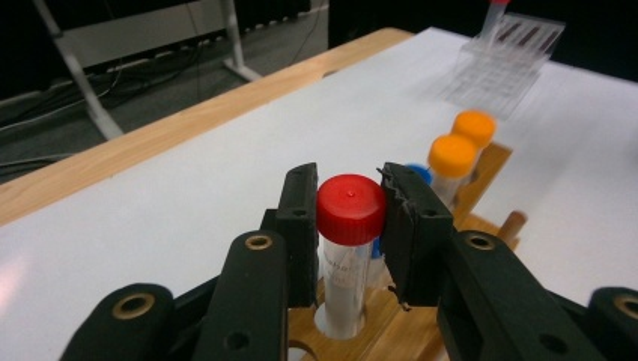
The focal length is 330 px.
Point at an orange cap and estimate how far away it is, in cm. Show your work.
Position in the image: (453, 151)
Endpoints: (429, 155), (476, 155)
Span in pixels = 476 - 429 = 47 px
Real span ≈ 2.2 cm
Depth = focal length × real span / span in pixels = 330 × 2.2 / 47 = 15.4 cm
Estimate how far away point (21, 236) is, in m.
0.271
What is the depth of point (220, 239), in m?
0.270
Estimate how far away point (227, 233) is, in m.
0.274
